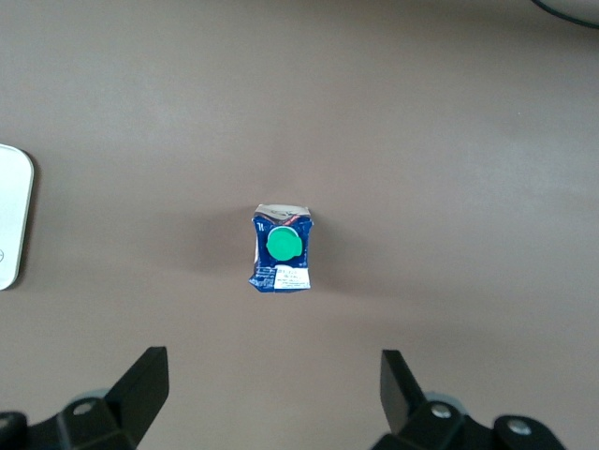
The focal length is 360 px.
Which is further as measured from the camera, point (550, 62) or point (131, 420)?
point (550, 62)

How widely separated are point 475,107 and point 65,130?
0.612 m

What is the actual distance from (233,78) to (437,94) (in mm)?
302

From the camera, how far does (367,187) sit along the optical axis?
1.799ft

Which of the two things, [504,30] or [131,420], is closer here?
[131,420]

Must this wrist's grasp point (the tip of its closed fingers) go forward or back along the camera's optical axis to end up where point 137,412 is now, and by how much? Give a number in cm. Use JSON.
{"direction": "back", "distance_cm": 4.3}

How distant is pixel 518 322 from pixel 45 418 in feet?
2.554

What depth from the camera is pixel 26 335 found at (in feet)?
1.856

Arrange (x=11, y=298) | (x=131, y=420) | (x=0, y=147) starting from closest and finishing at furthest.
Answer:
(x=131, y=420)
(x=0, y=147)
(x=11, y=298)

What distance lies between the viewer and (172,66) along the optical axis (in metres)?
0.524

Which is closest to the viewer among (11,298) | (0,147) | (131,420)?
(131,420)

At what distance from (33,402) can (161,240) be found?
0.342 metres

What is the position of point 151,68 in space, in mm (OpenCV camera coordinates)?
(-220, -229, 524)

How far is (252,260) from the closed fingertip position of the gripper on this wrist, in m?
0.400

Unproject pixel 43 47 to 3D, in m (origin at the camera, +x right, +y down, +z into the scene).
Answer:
(-0.373, -0.258, 0.518)

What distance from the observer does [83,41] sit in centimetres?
51.8

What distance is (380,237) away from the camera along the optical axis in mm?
557

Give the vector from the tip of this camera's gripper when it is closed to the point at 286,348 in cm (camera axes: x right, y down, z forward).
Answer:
(-1.3, 13.4, 41.1)

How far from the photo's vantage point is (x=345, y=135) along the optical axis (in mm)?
539

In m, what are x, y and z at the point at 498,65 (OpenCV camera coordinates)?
(0.291, -0.238, 0.531)

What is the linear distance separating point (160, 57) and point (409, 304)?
0.527 m

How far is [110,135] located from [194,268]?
0.233m

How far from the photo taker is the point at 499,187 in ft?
1.809

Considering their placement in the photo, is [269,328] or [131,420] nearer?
[131,420]

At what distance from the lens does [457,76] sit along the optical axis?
0.532m

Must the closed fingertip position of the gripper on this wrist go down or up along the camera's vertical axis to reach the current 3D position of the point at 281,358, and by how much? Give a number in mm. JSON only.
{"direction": "down", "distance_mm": 151}

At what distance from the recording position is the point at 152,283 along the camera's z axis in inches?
22.05
